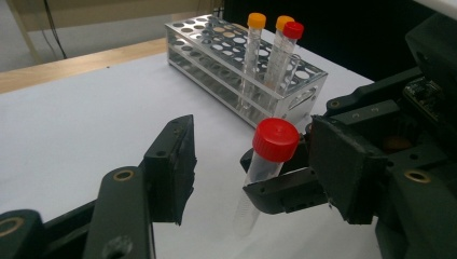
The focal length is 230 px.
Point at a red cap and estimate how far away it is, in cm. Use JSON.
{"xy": [276, 137], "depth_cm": 10.8}
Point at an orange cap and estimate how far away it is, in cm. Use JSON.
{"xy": [255, 18], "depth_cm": 27.6}
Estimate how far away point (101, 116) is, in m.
0.310
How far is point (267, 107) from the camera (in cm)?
28.6
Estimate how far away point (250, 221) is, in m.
0.190
